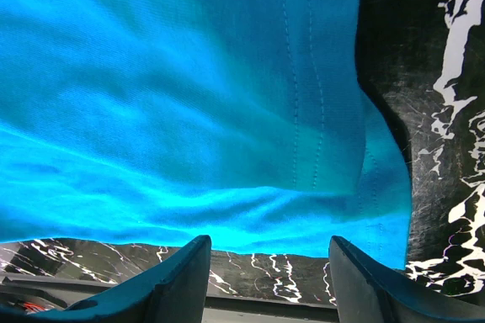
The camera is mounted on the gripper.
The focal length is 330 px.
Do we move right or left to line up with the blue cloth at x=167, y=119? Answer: The side of the gripper that the blue cloth at x=167, y=119 is on is the left.
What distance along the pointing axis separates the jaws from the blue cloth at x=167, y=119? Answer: The blue cloth at x=167, y=119 lies ahead of the gripper tips, along the gripper axis, by 12 millimetres.
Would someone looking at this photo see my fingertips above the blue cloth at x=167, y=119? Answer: No.
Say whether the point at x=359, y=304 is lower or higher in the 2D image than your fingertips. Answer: The point at x=359, y=304 is lower in the 2D image.
